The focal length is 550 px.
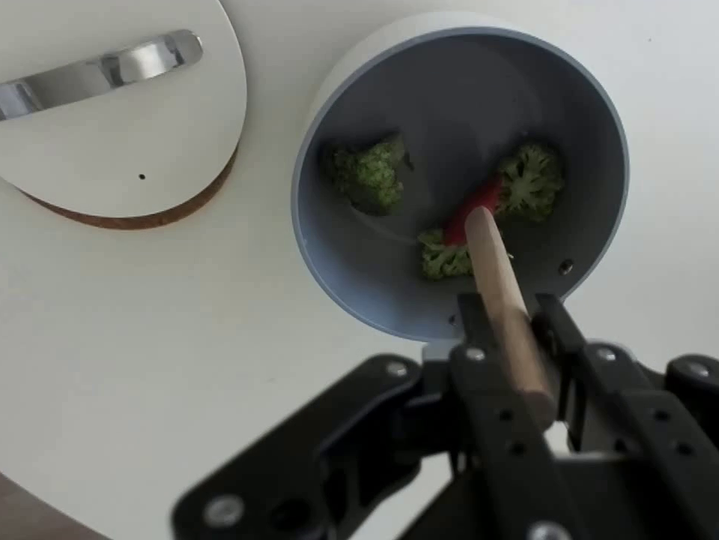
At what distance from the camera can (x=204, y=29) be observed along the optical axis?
1.220 feet

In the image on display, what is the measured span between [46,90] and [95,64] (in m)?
0.035

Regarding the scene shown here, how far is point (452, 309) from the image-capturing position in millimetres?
407

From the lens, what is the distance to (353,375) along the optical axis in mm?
119

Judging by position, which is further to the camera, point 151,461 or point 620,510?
point 151,461

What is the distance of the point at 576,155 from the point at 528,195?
46mm

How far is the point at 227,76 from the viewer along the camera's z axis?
1.267 ft

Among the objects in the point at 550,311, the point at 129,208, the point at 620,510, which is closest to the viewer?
the point at 620,510

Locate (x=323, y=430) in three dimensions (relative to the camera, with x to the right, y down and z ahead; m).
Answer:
(-0.006, 0.029, 0.101)

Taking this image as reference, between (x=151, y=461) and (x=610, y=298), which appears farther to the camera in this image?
(x=151, y=461)

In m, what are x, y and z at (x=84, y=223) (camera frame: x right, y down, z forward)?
(-0.215, -0.037, 0.454)

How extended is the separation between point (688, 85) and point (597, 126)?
0.490ft

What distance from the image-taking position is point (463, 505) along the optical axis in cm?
8.4

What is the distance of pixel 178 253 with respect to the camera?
0.470 m

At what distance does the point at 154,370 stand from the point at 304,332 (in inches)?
5.75

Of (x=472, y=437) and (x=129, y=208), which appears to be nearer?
(x=472, y=437)

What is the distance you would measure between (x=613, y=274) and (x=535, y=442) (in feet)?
1.520

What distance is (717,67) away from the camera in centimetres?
40.4

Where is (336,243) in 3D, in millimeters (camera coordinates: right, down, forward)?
(-16, -19, 390)

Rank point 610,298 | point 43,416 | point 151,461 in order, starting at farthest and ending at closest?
1. point 151,461
2. point 43,416
3. point 610,298

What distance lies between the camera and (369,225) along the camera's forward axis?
439 mm

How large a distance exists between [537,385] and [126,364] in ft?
1.551

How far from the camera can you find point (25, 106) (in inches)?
14.73
